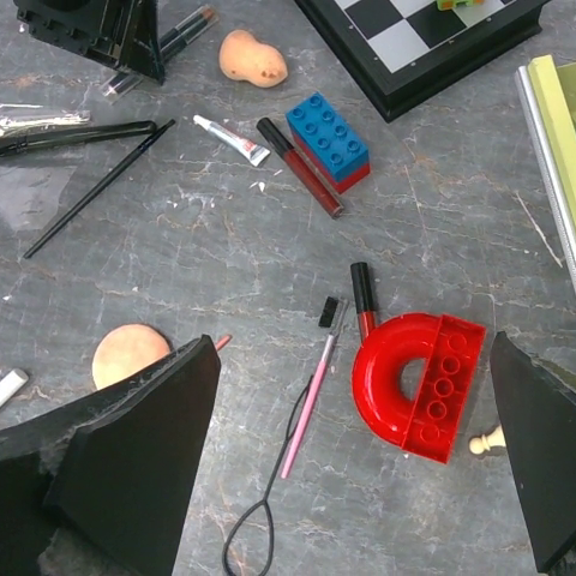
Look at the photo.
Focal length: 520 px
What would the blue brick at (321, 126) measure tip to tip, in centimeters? around 6.8 centimeters
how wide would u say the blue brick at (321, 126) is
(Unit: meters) It measures about 0.033 meters.
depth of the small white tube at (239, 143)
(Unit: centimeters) Approximately 42.1 centimeters.
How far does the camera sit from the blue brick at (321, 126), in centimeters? 38.7 centimeters from the camera.
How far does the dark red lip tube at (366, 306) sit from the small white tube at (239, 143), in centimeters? Best guess: 17.2 centimeters.
